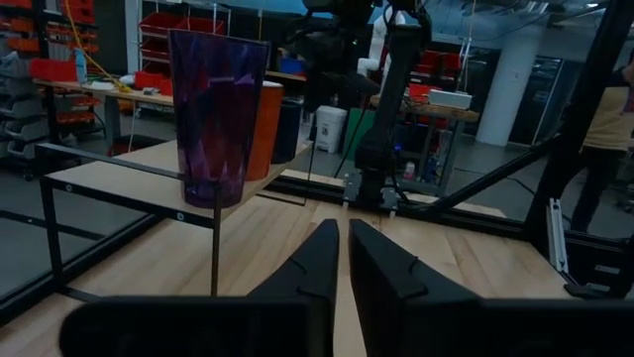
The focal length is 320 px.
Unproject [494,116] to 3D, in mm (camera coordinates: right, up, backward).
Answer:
(2650, 978, -4806)

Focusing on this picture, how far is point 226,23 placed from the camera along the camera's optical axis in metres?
4.25

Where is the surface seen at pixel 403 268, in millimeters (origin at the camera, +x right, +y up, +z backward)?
(18, -19, -70)

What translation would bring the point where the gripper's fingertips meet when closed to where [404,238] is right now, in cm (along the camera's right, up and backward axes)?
(16.2, -9.6, -53.5)

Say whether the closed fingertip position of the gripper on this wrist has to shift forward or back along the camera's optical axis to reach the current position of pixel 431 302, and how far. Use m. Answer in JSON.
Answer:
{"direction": "back", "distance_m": 0.055}

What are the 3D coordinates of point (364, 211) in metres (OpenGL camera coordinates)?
(0.103, -0.070, -0.739)

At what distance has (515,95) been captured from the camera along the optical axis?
465.8 centimetres

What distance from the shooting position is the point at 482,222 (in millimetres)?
727

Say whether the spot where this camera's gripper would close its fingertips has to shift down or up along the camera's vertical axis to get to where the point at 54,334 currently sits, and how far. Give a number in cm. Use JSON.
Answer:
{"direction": "down", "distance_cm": 13.9}

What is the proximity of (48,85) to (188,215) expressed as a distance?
3546 mm

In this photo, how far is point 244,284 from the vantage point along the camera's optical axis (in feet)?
1.46

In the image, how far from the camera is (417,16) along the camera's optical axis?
633 mm

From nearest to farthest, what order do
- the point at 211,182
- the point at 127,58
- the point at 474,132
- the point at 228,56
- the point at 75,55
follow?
the point at 228,56 → the point at 211,182 → the point at 75,55 → the point at 127,58 → the point at 474,132

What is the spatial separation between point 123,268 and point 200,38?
34.8 cm

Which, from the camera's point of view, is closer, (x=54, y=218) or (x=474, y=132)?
(x=54, y=218)

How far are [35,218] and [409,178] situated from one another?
3227 mm

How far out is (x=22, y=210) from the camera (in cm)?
235.6

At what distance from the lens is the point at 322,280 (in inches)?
2.57

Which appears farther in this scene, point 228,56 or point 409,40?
point 409,40

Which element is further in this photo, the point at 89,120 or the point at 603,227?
the point at 89,120

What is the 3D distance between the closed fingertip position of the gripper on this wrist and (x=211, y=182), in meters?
0.23

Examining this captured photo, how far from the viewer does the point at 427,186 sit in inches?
123.28

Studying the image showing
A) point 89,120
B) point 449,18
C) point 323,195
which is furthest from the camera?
point 449,18

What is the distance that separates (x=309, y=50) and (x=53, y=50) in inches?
130.85

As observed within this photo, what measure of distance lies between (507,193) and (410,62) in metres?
3.44

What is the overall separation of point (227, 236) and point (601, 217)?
162.73 inches

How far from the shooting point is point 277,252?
535 millimetres
